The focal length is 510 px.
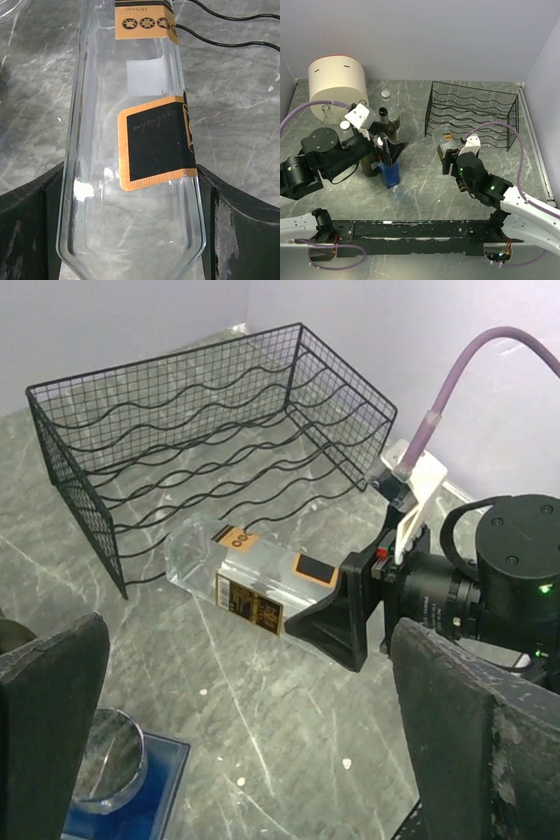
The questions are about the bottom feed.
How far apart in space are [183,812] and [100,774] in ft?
1.022

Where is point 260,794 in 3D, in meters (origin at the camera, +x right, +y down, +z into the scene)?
(-0.018, 0.219, 0.467)

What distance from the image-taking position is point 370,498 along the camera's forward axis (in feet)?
2.360

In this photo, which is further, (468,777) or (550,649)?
(550,649)

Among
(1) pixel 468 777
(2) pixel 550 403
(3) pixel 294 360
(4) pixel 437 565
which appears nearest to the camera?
(1) pixel 468 777

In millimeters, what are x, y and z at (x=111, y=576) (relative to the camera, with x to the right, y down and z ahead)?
(-193, 19, 570)

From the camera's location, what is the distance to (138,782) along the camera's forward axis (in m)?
0.183

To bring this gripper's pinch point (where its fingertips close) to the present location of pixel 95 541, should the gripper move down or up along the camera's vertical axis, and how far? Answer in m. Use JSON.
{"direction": "up", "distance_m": 0.039}

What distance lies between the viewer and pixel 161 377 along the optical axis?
2.606 ft

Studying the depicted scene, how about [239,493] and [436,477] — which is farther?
[239,493]

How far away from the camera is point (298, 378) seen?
85.9cm

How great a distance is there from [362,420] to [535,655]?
0.564 meters

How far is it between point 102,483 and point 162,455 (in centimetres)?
9.4

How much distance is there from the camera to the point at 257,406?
794 mm

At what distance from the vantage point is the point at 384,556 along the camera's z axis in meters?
0.358

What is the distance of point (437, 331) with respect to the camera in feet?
2.323

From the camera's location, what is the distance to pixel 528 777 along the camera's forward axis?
0.246ft

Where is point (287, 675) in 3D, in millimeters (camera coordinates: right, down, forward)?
(8, 123, 541)

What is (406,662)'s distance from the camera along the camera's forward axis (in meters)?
0.135

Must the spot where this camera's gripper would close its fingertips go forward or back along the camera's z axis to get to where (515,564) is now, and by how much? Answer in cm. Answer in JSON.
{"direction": "forward", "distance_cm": 13.2}

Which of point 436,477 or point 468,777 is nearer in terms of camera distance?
point 468,777

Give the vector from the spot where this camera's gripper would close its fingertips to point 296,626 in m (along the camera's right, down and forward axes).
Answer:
(0.023, 0.039, 0.283)

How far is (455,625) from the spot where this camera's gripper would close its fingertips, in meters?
0.248

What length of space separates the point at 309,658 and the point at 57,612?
0.909 ft

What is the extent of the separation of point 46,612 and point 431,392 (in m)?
0.615

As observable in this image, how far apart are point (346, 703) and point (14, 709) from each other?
0.477 m

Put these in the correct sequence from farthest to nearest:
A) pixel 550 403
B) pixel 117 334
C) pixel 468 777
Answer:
pixel 117 334
pixel 550 403
pixel 468 777
